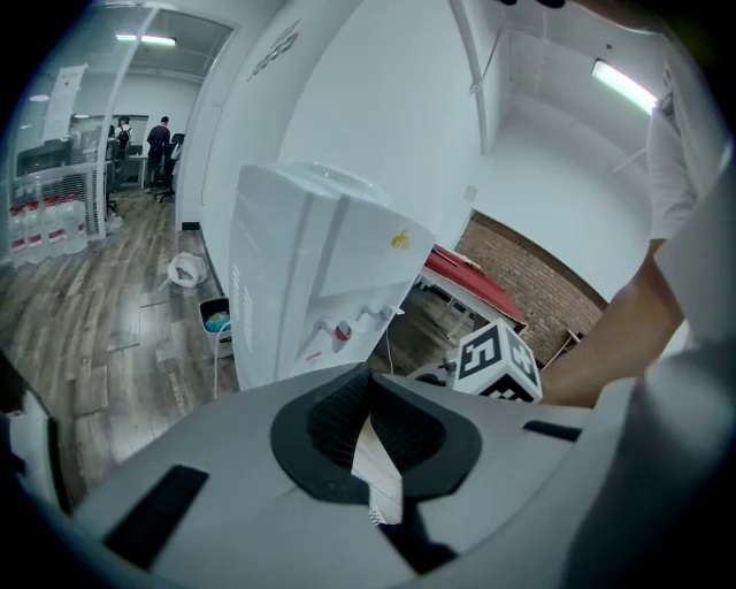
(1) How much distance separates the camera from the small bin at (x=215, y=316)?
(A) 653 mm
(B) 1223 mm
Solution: A
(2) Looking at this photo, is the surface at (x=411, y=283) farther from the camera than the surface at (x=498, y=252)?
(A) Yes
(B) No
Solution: B
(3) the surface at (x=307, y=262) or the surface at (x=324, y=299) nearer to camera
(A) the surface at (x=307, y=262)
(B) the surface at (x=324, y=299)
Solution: A
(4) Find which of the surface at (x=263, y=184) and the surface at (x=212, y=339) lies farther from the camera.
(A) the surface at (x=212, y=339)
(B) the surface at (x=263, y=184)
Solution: A
